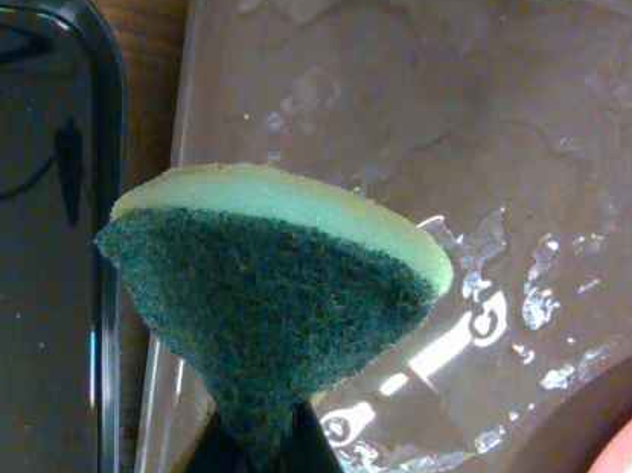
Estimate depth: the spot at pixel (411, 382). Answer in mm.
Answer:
220 millimetres.
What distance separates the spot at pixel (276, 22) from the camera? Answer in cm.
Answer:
15.3 centimetres.
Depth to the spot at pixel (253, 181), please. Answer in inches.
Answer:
2.9 inches.
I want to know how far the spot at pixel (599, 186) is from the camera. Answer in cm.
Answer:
21.6 centimetres.
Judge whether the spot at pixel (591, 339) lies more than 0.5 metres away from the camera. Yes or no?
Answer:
No.
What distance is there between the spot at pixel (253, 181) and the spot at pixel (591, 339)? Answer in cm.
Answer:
23.0 centimetres.
